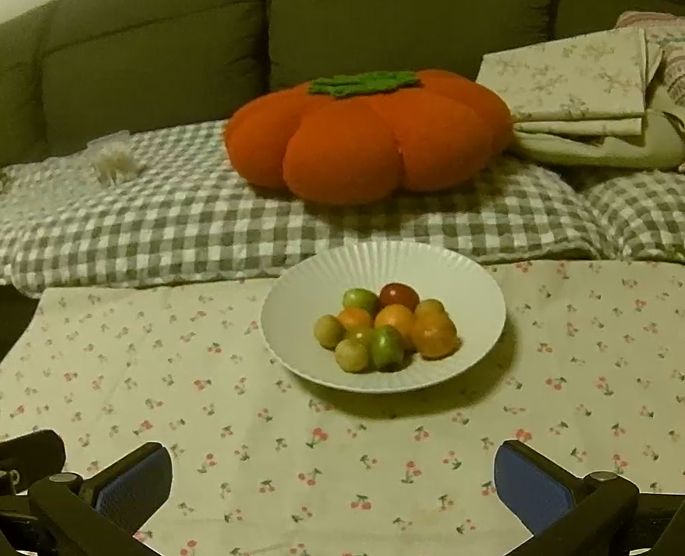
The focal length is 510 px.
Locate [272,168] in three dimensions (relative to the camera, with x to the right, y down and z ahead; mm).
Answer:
(-79, -125, 567)

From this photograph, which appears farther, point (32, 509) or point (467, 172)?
point (467, 172)

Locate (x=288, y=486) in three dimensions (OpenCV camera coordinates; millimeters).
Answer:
(-38, 146, 335)

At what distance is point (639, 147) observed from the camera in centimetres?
59.8

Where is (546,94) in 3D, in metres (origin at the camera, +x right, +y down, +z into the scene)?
(0.304, -0.280, 0.687)

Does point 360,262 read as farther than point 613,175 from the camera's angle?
No

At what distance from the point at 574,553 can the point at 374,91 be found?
1.948 feet

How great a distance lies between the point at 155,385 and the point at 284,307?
142mm

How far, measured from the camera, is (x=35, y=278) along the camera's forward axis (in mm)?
597

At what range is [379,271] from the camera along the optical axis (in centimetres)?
51.4

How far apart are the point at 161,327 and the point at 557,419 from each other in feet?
1.303

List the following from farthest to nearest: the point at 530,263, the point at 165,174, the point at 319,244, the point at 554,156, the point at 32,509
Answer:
the point at 165,174 → the point at 554,156 → the point at 319,244 → the point at 530,263 → the point at 32,509

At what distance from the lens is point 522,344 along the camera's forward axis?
0.436 meters

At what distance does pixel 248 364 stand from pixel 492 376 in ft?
0.703

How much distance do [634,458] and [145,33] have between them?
1.164 m

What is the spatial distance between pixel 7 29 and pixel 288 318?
128.7cm

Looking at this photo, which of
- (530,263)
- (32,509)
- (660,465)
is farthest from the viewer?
(530,263)

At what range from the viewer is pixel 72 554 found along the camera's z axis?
62mm

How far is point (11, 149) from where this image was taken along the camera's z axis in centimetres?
106.7

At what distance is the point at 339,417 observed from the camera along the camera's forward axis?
384mm

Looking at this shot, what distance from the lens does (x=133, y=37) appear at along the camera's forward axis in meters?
0.995

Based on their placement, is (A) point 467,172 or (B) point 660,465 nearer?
(B) point 660,465

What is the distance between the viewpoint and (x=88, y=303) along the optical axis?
0.569 metres
